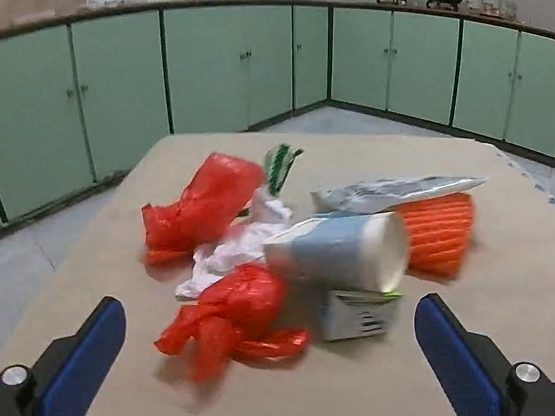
Question: Which direction, left or right, is a sideways-moving arm going if it passes over the ridged orange wrapper before the paper cup?
Answer: left

Question: If the flat silvery pouch and the paper cup swapped places, would the flat silvery pouch look smaller to the camera afterward?
Answer: no

Question: Suppose the ridged orange wrapper is dragged straight away from the paper cup. Which way does it move in the camera's view, right or left?
Answer: right

Question: If you ran a tape measure from the lens to each object, which of the flat silvery pouch or the paper cup would give the larger reading?
Answer: the flat silvery pouch

